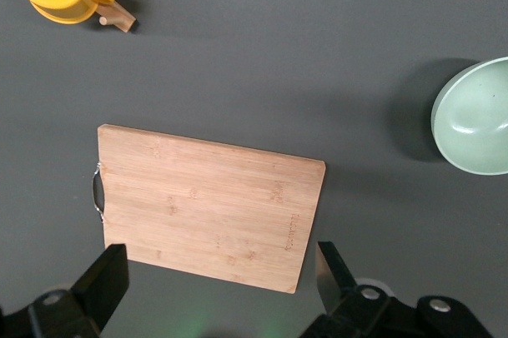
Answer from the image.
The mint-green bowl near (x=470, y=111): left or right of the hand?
right
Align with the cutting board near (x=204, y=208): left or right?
left
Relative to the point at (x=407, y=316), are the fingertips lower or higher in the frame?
higher
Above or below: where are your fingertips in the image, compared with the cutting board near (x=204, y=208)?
below
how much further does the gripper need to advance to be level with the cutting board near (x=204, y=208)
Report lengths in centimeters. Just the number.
32.0
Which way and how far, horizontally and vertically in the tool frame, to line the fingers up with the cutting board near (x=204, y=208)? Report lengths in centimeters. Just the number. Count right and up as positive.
[-4.9, -6.7]
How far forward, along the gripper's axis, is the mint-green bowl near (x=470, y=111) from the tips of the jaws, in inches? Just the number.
9.2
